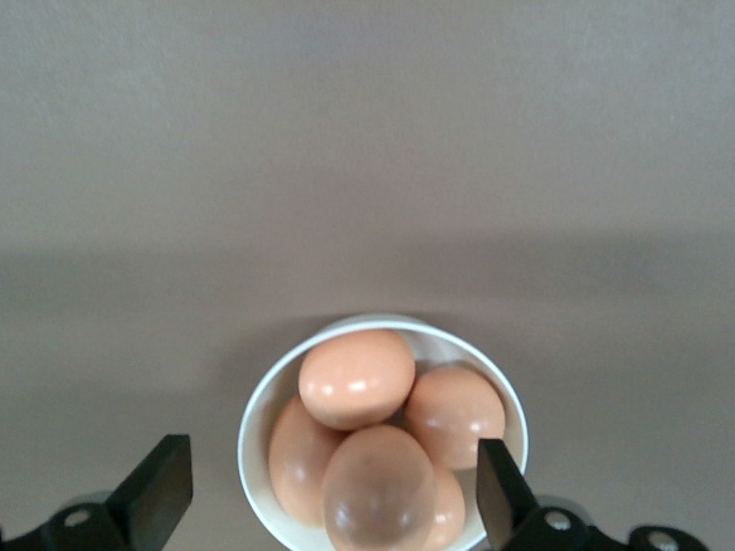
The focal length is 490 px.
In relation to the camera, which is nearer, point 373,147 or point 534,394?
point 373,147

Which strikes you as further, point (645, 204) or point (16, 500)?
point (16, 500)

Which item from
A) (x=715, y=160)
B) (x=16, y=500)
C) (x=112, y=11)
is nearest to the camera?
(x=112, y=11)

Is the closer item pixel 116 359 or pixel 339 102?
pixel 339 102

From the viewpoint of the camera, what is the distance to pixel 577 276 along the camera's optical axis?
0.228 m

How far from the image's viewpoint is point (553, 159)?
21.5cm

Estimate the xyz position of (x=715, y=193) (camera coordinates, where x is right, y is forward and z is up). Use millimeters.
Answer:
(160, 220, 38)

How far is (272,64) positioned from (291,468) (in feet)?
0.551

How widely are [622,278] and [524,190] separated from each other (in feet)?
0.214

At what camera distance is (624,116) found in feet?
0.693

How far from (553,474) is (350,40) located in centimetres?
23.3

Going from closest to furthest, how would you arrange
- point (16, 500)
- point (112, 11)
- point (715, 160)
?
point (112, 11), point (715, 160), point (16, 500)

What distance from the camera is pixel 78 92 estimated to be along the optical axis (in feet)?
0.668

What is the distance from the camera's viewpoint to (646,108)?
21.1cm

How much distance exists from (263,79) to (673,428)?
0.263 m

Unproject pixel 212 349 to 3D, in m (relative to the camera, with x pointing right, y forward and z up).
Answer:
(-0.074, 0.233, -0.035)

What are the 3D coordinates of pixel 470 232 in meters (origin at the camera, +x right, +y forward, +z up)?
(0.047, 0.222, 0.020)

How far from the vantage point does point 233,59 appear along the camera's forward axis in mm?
202

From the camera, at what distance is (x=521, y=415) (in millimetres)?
204

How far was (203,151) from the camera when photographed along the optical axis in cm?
21.1

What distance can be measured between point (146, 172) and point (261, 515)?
155 millimetres

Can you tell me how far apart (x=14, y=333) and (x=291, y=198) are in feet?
0.482

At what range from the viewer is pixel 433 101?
8.19 inches
